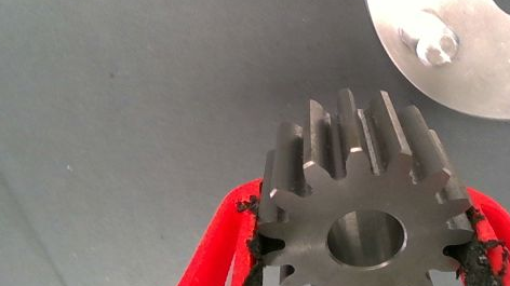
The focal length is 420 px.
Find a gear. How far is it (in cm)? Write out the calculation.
Position in the image: (365, 202)
Edges: (269, 249), (446, 157)
Span in the image = √((446 - 269)² + (249 - 157)²) = 199 px
Real span ≈ 3.8 cm
Depth = focal length · real span / span in the image = 420 · 3.8 / 199 = 8.0 cm
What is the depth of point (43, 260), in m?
0.213
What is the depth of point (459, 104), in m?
0.180
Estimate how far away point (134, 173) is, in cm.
19.2
